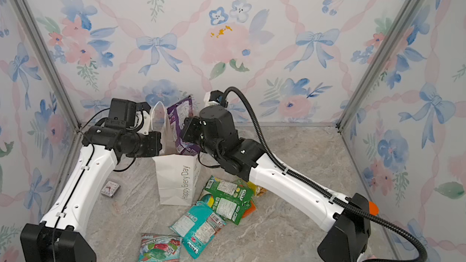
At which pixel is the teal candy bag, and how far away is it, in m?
(200, 226), 0.896 m
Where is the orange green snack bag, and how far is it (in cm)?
(253, 208), 96.0 cm
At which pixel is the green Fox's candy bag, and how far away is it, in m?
(230, 199), 0.946 m
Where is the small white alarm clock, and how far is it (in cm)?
(111, 188), 99.8 cm
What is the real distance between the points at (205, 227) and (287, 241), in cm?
27.0
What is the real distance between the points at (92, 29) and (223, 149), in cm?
66.9
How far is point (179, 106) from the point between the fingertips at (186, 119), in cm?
6.1
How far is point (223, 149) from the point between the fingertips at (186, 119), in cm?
22.5
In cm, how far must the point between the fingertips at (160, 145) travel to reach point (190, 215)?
25.9
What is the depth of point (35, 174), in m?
0.948
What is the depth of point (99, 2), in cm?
87.6
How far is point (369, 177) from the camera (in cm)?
109.0
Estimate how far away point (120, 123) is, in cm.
62.5
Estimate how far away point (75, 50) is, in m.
0.995
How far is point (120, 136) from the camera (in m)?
0.582
